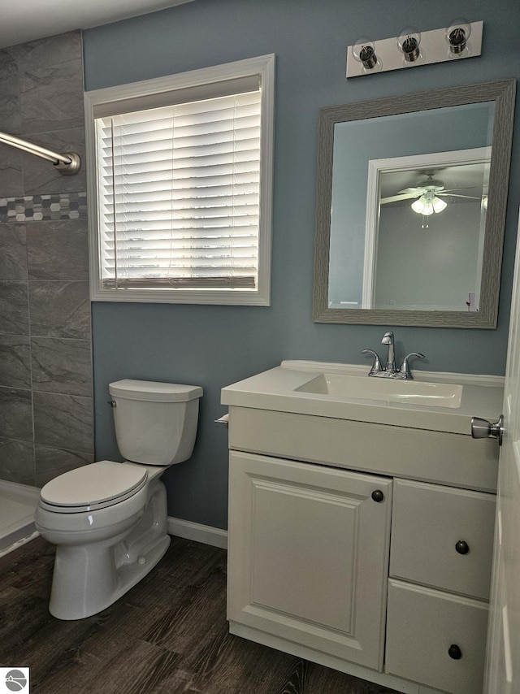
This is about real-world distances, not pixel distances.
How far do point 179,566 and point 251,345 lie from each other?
1014mm

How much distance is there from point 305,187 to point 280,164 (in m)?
0.15

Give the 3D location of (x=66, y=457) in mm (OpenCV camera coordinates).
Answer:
(-1044, 597, 2549)

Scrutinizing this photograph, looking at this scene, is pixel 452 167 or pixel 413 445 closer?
pixel 413 445

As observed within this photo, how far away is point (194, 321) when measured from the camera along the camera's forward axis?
2158 millimetres

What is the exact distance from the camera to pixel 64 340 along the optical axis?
2484mm

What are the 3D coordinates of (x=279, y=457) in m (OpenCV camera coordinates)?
(0.06, 0.35, 1.50)

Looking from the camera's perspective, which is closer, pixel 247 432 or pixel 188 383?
pixel 247 432

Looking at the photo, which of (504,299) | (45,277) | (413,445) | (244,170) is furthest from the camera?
(45,277)

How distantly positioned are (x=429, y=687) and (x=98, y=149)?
8.13ft

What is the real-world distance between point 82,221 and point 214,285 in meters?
0.81

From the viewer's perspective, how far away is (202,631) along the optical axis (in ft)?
5.52

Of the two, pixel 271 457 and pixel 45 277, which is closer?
pixel 271 457

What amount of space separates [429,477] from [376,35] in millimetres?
1546

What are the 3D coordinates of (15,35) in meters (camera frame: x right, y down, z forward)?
(-1.19, -1.52, 2.30)

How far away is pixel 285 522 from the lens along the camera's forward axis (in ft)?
4.91

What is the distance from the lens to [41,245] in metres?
2.47

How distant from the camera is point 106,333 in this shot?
2381mm

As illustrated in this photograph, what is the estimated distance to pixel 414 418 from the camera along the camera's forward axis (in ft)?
4.23

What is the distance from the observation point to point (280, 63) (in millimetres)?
1875

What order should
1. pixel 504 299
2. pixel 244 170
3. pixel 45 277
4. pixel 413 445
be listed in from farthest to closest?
pixel 45 277 → pixel 244 170 → pixel 504 299 → pixel 413 445

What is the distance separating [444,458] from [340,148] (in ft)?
3.95

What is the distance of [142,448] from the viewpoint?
2.09 m
